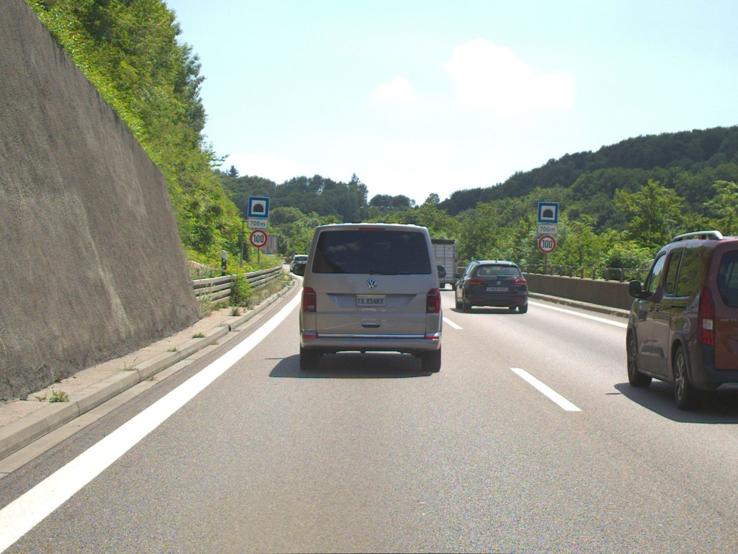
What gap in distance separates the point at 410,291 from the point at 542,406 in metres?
3.76

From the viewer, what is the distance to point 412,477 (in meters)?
10.9

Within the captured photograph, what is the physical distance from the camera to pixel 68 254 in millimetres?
18594

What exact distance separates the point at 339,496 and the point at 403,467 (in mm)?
1431

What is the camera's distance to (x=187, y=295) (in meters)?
28.8

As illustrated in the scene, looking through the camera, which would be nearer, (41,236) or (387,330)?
(41,236)

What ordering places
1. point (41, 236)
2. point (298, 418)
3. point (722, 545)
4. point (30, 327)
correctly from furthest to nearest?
point (41, 236) > point (30, 327) > point (298, 418) > point (722, 545)

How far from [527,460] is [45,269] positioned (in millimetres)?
7071

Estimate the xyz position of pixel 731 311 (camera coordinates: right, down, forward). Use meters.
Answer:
(3.43, 0.32, 14.88)

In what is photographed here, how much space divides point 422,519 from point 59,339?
8.65m

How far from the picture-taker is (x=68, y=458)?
11559mm

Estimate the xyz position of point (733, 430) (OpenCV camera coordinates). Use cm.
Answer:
(330, 138, 1428)

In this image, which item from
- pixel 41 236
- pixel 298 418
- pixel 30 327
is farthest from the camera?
pixel 41 236

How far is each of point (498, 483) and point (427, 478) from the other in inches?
19.1

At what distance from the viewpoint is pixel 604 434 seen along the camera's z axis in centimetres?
1375

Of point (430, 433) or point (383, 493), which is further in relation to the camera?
point (430, 433)

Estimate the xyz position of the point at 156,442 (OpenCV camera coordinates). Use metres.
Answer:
(-1.69, 1.31, 12.62)

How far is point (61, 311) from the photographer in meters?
17.4

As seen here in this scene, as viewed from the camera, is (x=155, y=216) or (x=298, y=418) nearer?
(x=298, y=418)

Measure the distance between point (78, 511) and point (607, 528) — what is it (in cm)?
310

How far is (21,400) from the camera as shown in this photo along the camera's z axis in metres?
14.5

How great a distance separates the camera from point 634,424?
1468 cm

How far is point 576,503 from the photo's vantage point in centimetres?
985
